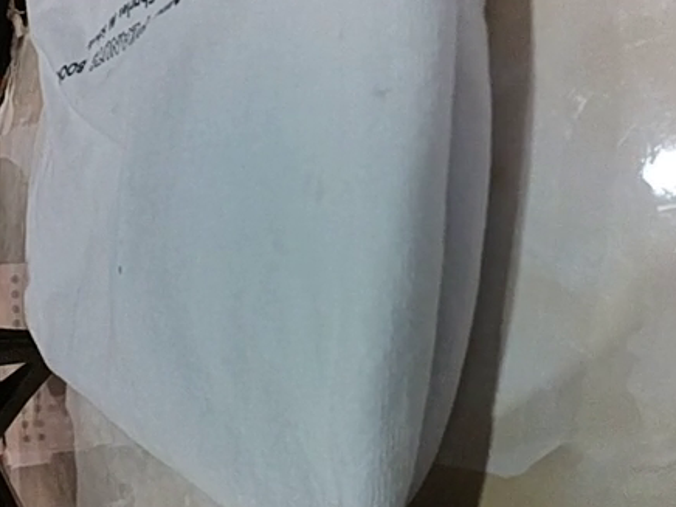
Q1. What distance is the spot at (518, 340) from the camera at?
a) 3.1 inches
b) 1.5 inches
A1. a

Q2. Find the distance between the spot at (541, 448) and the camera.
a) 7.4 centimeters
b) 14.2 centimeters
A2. a

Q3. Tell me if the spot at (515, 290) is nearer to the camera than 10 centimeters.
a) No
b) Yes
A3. b

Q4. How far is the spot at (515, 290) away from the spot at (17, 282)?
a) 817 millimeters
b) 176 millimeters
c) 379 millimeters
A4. c

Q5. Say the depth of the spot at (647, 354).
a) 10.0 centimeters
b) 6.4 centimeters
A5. b

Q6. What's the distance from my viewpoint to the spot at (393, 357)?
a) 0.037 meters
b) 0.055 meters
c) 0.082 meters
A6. c

